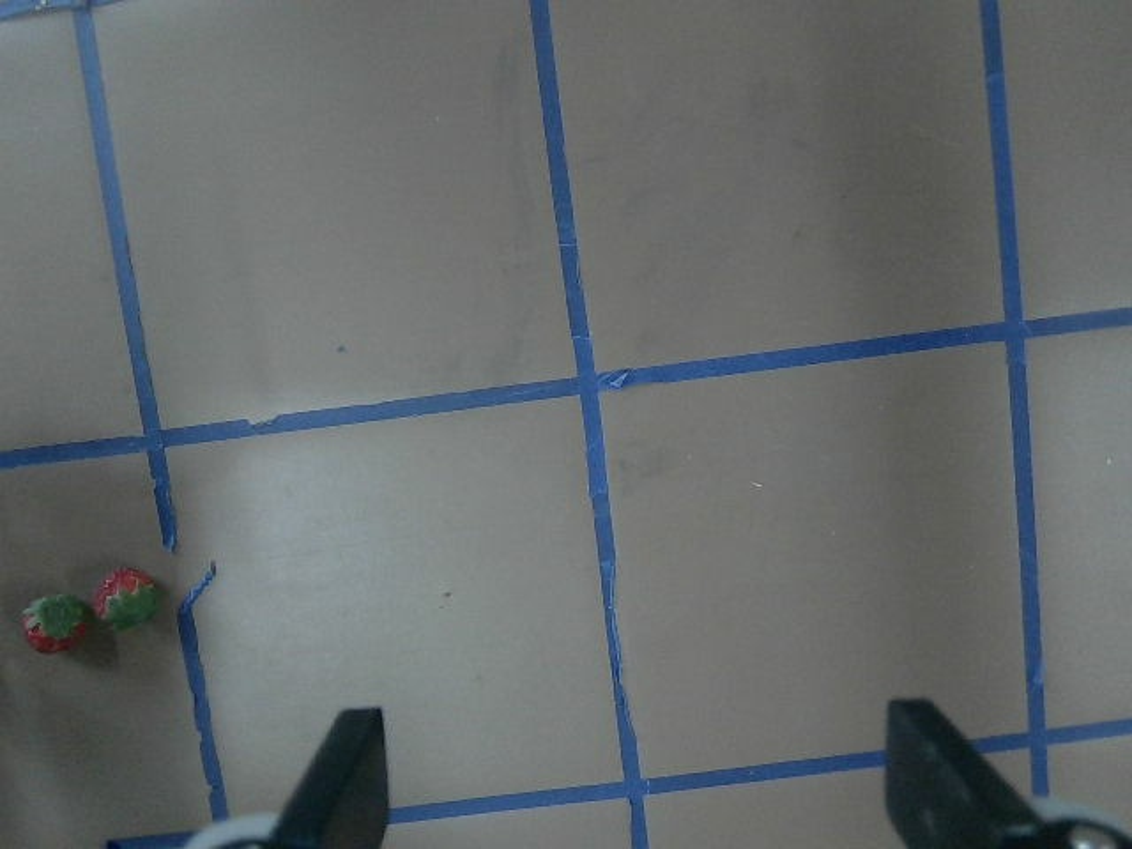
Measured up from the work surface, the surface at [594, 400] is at 0.0 inches.
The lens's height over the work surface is 17.7 inches.
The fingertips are 11.7 inches off the work surface.
